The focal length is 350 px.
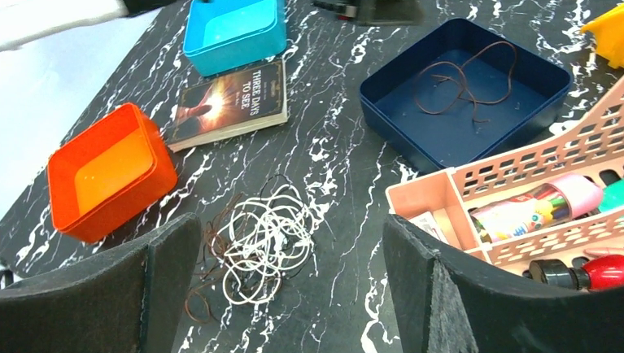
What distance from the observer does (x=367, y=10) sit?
1.026ft

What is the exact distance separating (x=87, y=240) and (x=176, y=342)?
0.782ft

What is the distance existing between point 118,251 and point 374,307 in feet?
1.103

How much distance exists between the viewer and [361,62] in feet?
1.893

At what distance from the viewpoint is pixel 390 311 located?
14.94 inches

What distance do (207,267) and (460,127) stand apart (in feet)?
1.259

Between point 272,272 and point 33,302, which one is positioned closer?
point 33,302

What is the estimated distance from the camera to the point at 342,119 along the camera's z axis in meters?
0.530

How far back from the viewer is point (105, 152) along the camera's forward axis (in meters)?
0.658

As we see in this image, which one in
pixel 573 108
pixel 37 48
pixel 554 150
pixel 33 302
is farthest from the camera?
pixel 37 48

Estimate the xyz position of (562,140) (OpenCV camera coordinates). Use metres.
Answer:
(0.234, -0.034, 0.330)

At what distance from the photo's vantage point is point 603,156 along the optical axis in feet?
1.228

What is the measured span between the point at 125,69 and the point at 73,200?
33.8cm

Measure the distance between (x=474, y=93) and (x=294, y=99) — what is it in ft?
0.881

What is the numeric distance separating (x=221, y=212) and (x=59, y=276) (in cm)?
43.8

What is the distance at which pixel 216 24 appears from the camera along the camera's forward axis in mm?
759

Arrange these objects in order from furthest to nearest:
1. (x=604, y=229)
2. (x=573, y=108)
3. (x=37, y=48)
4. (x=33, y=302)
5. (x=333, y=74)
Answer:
(x=37, y=48) > (x=333, y=74) > (x=573, y=108) > (x=604, y=229) > (x=33, y=302)

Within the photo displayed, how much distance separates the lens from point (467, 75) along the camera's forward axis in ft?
1.638

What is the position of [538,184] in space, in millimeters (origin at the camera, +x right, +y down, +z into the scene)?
(252, 9, 391)

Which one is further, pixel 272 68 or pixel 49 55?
pixel 49 55

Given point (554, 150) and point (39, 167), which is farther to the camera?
point (39, 167)

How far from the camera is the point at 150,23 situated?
2.825 ft

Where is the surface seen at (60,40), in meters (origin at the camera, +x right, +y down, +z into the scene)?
(-0.524, -0.284, 0.723)
